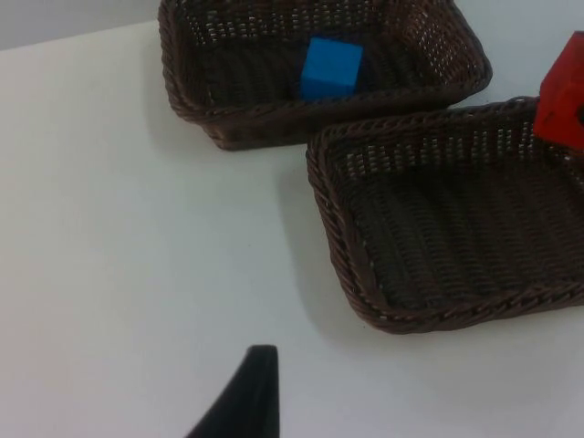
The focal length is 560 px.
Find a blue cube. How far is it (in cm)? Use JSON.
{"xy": [330, 66], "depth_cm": 50.7}
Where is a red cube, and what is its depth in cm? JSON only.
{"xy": [562, 90], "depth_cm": 34.2}
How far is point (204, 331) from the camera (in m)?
0.427
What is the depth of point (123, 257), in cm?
46.1
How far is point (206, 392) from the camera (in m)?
0.400
